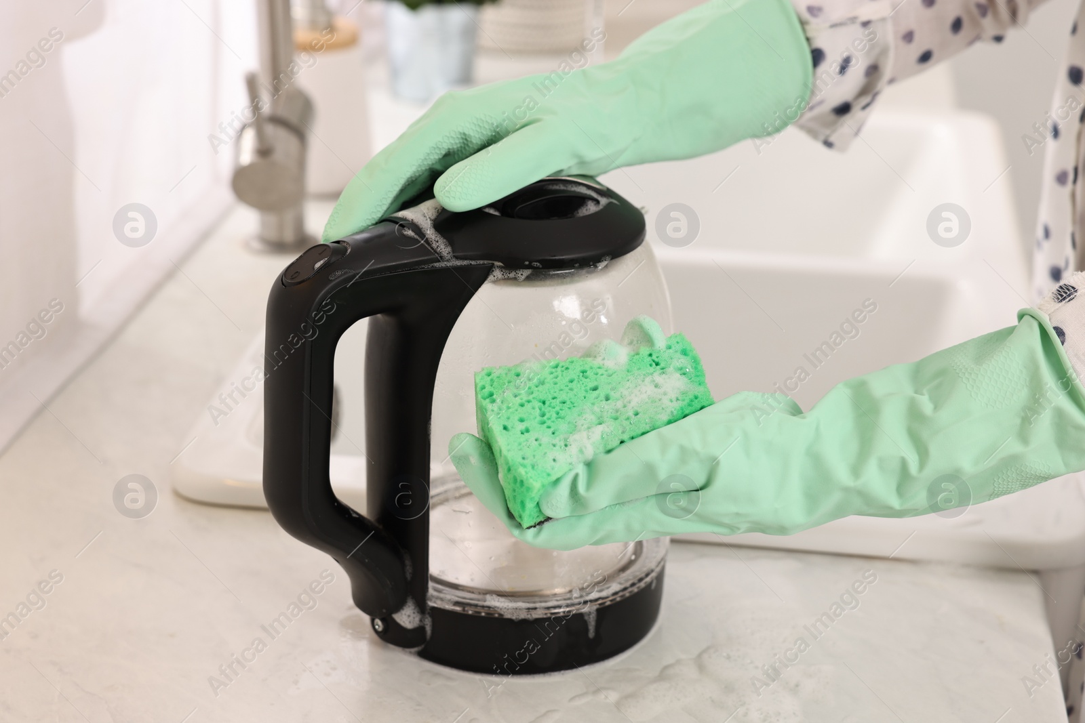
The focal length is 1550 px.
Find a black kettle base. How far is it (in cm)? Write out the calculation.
Location: (542, 636)
Endpoints: (418, 654), (656, 617)
Apparent size = √((656 − 418)² + (654 − 617)²) = 241 px
True size ≈ 12.3 cm
Distance from the camera = focal length × true size ÷ apparent size = 1550 × 12.3 ÷ 241 = 79.1 cm
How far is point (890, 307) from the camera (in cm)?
113.2
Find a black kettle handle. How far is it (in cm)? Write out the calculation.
Location: (390, 404)
Endpoints: (365, 232), (374, 629)
Apparent size = √((374 − 365)² + (629 − 232)²) = 397 px
True size ≈ 18.5 cm
Distance from the camera = focal length × true size ÷ apparent size = 1550 × 18.5 ÷ 397 = 72.2 cm
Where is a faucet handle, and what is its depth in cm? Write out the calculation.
Location: (258, 116)
Endpoints: (249, 70), (265, 155)
Apparent size = √((265 − 249)² + (155 − 70)²) = 86 px
True size ≈ 5.9 cm
Distance from the camera = focal length × true size ÷ apparent size = 1550 × 5.9 ÷ 86 = 106.3 cm
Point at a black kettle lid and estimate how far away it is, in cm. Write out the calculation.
Location: (545, 227)
Endpoints: (393, 218), (643, 220)
Apparent size = √((643 − 393)² + (220 − 218)²) = 250 px
True size ≈ 11.7 cm
Distance from the camera = focal length × true size ÷ apparent size = 1550 × 11.7 ÷ 250 = 72.5 cm
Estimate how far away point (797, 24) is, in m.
0.924
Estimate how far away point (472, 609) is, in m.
0.772
